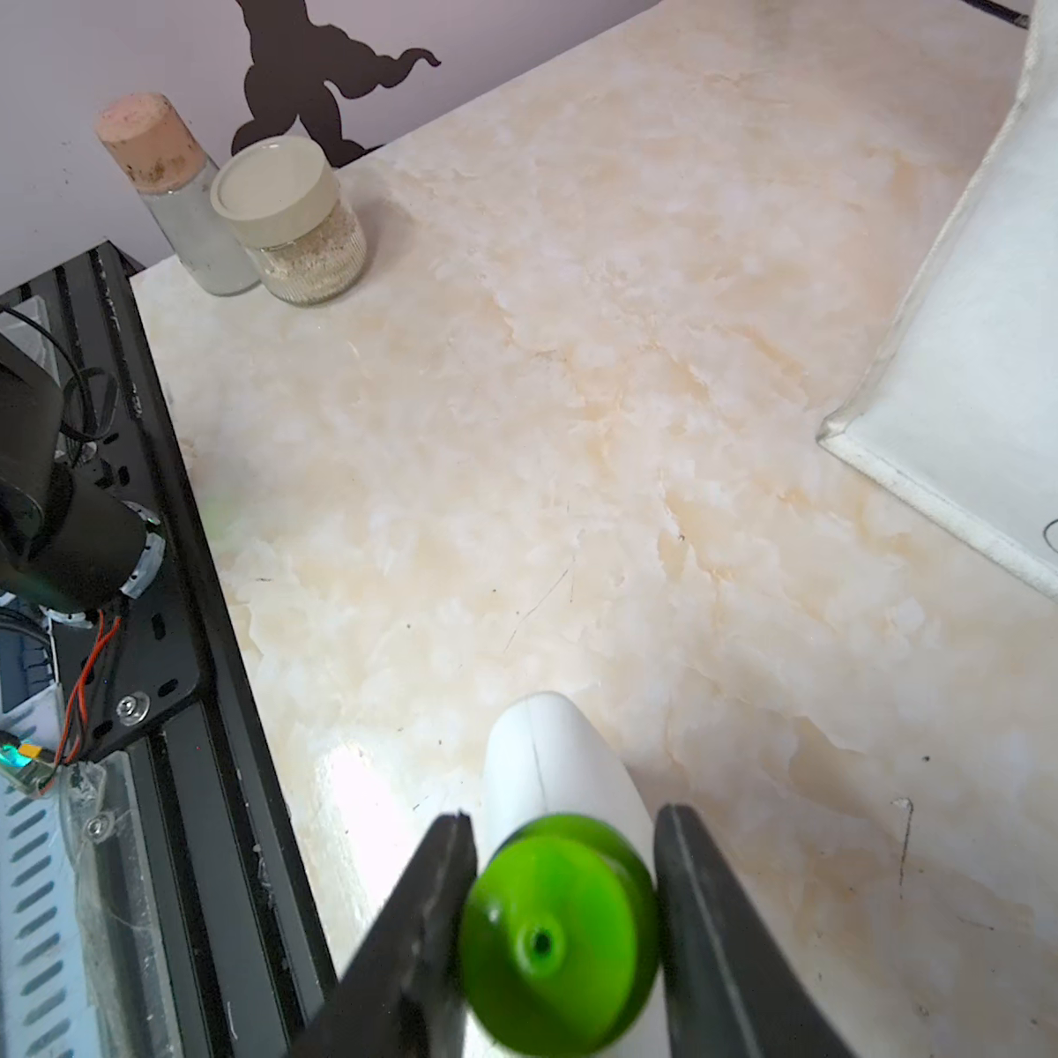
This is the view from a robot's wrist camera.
The real width of the cream-lidded jar at (279, 204) is roughly 7 centimeters.
From the viewpoint of this photo, the cream-lidded jar at (279, 204) is 38 centimeters away.
